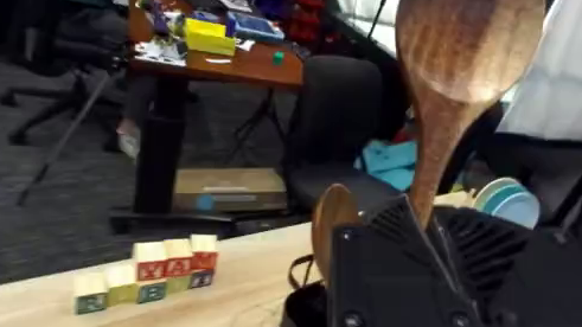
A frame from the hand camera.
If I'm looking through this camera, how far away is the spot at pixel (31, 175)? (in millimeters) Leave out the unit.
2053
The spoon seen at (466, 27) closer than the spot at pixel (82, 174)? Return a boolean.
True
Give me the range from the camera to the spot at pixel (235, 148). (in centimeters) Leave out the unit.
286.4
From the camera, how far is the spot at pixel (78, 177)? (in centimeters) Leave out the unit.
213.4
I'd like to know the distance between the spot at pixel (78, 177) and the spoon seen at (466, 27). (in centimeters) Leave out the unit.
223.5
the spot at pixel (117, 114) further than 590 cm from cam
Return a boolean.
False
